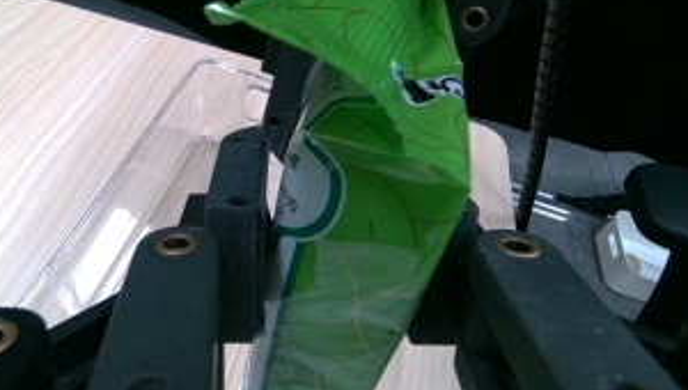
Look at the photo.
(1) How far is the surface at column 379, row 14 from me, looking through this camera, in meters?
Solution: 0.07 m
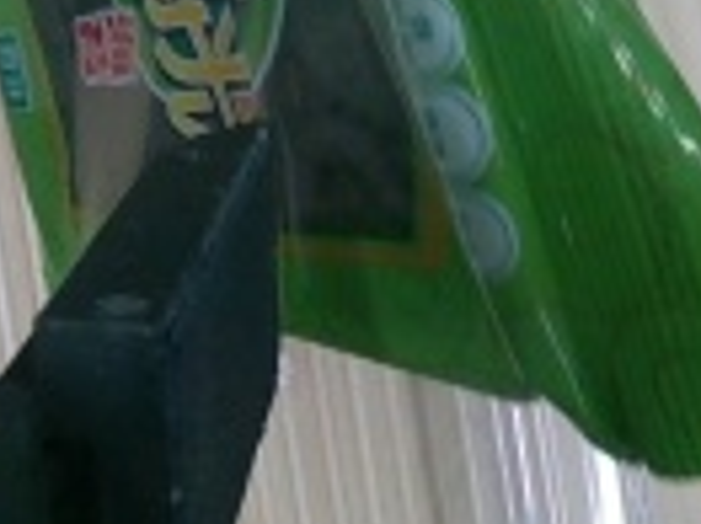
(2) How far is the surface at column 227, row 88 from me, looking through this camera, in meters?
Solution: 0.14 m
